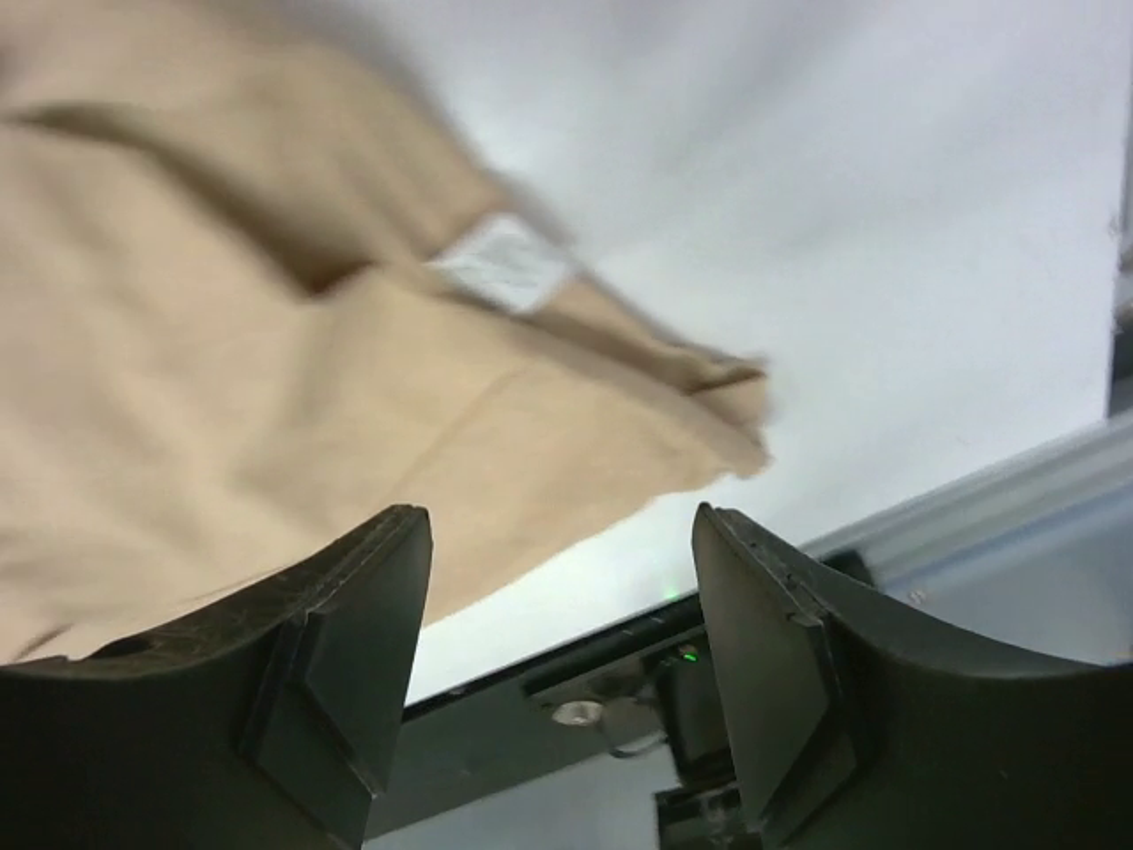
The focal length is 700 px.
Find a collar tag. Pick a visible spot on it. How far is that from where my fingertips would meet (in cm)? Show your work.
Where the fingertips would meet: at (549, 510), depth ≈ 14.9 cm
Collar tag: at (501, 262), depth ≈ 20.0 cm
Forward = object depth − fingertip depth = 20.0 − 14.9 = 5.1 cm
Right of the fingertips ≈ -1.5 cm
Down from the fingertips ≈ -6.5 cm
Straight-line distance = √(forward² + right² + down²) = √(5.1² + (-1.5)² + (-6.5)²) = 8.4 cm
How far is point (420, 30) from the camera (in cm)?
15.6
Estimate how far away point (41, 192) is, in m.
0.168
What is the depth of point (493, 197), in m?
0.186
